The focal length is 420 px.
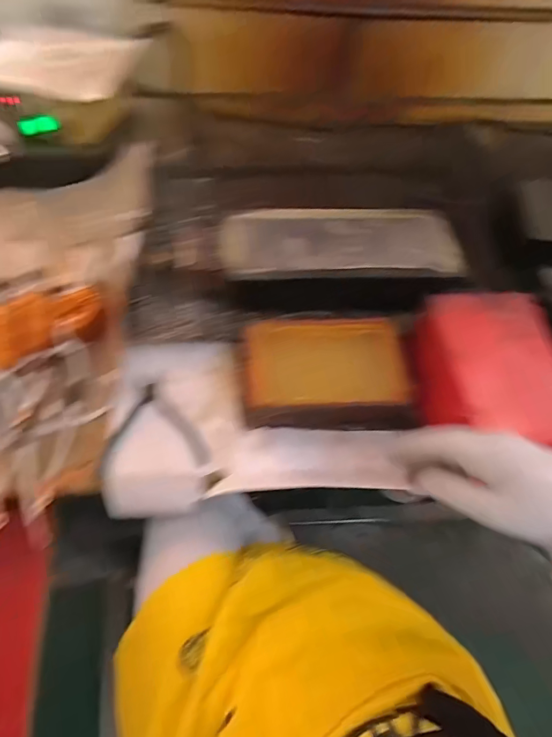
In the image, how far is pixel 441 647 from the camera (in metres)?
0.402

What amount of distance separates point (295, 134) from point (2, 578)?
85.9 cm

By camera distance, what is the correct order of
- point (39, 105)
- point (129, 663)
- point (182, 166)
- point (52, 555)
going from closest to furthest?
point (129, 663) < point (52, 555) < point (39, 105) < point (182, 166)

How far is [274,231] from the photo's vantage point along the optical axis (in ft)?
2.068

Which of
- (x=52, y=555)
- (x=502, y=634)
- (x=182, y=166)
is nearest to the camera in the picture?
(x=52, y=555)

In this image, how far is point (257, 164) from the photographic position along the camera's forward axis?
0.817 meters

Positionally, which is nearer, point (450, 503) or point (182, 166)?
point (450, 503)

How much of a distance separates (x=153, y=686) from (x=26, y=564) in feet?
0.726

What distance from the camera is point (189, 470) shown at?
1.672 feet

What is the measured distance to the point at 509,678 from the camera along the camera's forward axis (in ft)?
1.891

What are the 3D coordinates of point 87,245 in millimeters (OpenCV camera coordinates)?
(-290, -189, 639)

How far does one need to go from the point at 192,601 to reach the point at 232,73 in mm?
882

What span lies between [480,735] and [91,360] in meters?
0.586

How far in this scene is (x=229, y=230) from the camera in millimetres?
620

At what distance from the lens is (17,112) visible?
28.01 inches

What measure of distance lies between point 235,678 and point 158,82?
0.940 meters

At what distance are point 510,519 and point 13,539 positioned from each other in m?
0.533

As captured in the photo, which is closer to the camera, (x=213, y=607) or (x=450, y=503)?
(x=450, y=503)

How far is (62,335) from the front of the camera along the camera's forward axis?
574 mm

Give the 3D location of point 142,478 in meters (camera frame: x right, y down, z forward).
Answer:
(-0.160, 0.132, 0.501)

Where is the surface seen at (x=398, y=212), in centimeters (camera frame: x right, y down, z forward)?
(19.1, -24.2, 64.8)

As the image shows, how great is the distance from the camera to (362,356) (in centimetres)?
55.7
